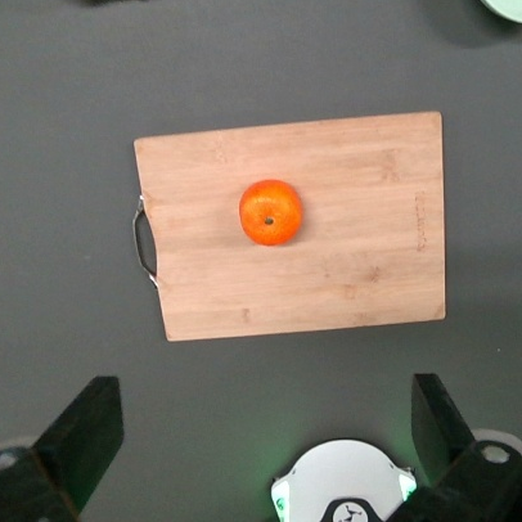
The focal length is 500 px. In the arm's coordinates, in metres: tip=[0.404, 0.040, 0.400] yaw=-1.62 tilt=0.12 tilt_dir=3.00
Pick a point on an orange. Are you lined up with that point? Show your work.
Orange: pixel (271, 203)
Where the gripper would land: (293, 209)
Gap right in the picture: about -0.020 m
Gap up in the picture: about 0.008 m
Picture right, in the arm's axes = (cos(yaw), sin(yaw)) = (cos(-1.62), sin(-1.62)) = (-0.049, -0.999)
Picture up, in the arm's axes = (-sin(yaw), cos(yaw)) = (0.999, -0.049)
Move = gap right * picture right + gap up * picture up = -0.020 * (-0.049, -0.999) + 0.008 * (0.999, -0.049) = (0.009, 0.020) m
New position = tip + move = (0.404, 0.040) + (0.009, 0.020) = (0.413, 0.060) m
Distance to move = sqrt(0.009^2 + 0.020^2) = 0.022 m
Lined up (within 0.02 m)? 0.022 >= 0.02, so no
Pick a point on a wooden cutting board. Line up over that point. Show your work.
Wooden cutting board: pixel (363, 264)
Where the gripper would land: (293, 209)
Gap right in the picture: about 0.077 m
Gap up in the picture: about -0.073 m
Picture right, in the arm's axes = (cos(yaw), sin(yaw)) = (cos(-1.62), sin(-1.62)) = (-0.049, -0.999)
Picture up, in the arm's axes = (-sin(yaw), cos(yaw)) = (0.999, -0.049)
Move = gap right * picture right + gap up * picture up = 0.077 * (-0.049, -0.999) + (-0.073) * (0.999, -0.049) = (-0.077, -0.073) m
New position = tip + move = (0.404, 0.040) + (-0.077, -0.073) = (0.327, -0.033) m
Distance to move = sqrt((-0.077)^2 + (-0.073)^2) = 0.106 m
Lined up before the move (within 0.02 m)? 0.106 >= 0.02, so no
